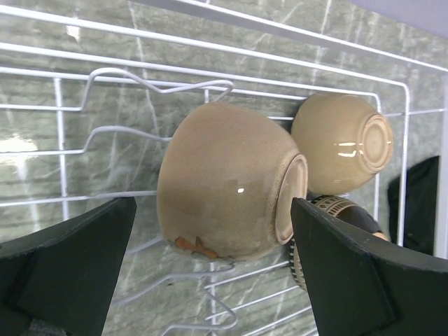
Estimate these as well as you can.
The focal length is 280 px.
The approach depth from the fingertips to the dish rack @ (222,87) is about 15 centimeters.
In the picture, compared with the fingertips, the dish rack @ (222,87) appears higher.
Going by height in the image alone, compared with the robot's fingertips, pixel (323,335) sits lower.
